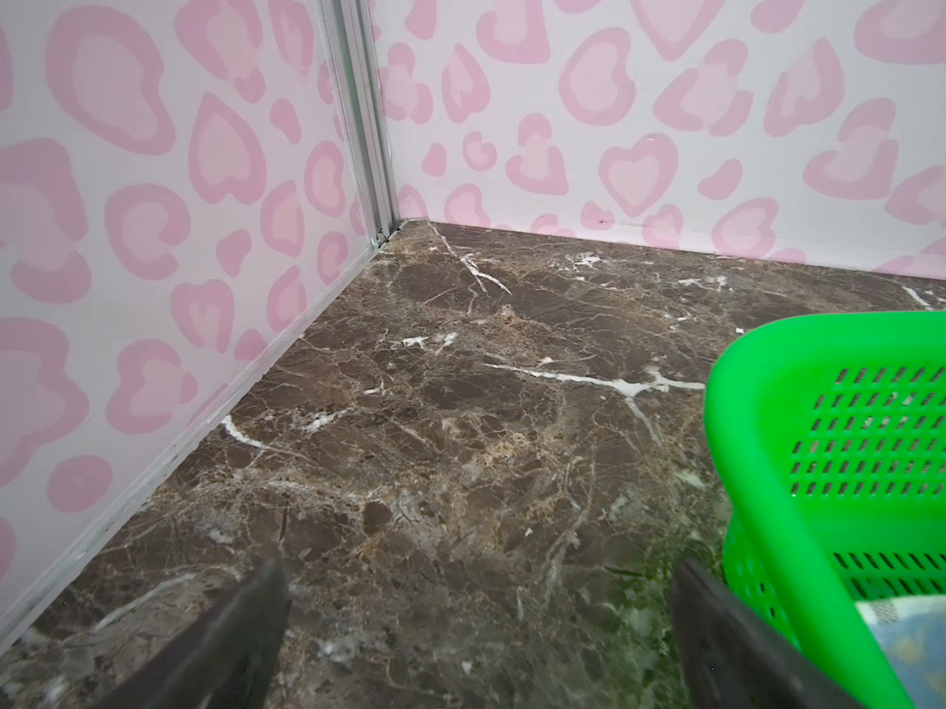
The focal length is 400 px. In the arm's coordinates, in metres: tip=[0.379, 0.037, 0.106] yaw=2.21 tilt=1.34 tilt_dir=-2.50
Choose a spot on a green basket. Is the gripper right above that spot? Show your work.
Green basket: pixel (881, 422)
Going straight down, the gripper lands at: (478, 695)
Gap right in the picture ≈ 0.182 m
Gap up in the picture ≈ 0.075 m
Picture right, in the arm's axes = (cos(yaw), sin(yaw)) = (cos(2.21), sin(2.21)) = (-0.597, 0.803)
Picture up, in the arm's axes = (-sin(yaw), cos(yaw)) = (-0.803, -0.597)
Move = gap right * picture right + gap up * picture up = 0.182 * (-0.597, 0.803) + 0.075 * (-0.803, -0.597) = (-0.169, 0.101) m
New position = tip + move = (0.379, 0.037) + (-0.169, 0.101) = (0.210, 0.138) m
Distance to move = sqrt((-0.169)^2 + 0.101^2) = 0.197 m
Lined up (within 0.02 m)? 0.197 >= 0.02, so no
